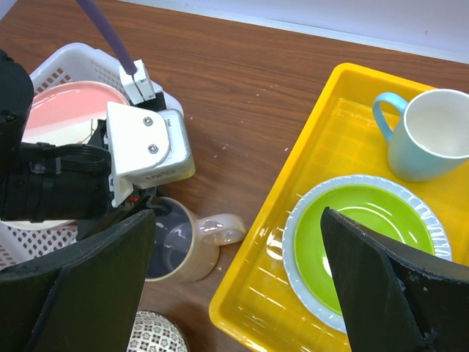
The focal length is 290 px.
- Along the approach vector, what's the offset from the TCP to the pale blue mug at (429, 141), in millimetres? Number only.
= 174
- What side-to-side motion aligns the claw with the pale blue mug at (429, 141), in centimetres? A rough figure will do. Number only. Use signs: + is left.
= -23
